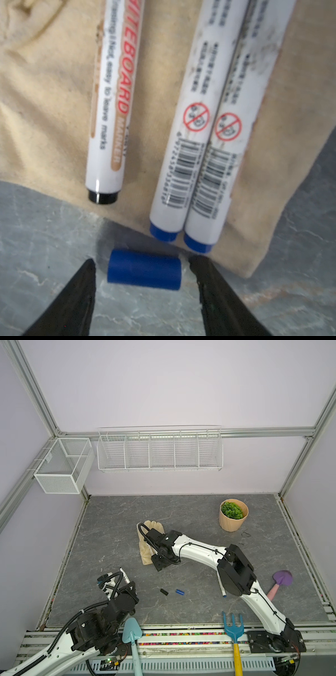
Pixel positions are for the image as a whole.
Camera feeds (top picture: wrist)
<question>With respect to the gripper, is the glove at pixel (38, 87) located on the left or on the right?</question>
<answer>Left</answer>
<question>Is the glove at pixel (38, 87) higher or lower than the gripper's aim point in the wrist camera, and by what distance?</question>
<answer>7.9 centimeters up</answer>
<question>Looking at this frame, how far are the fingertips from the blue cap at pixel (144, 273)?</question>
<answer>Approximately 0.7 centimeters</answer>
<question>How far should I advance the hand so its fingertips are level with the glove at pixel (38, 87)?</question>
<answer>Approximately 1.9 centimeters</answer>
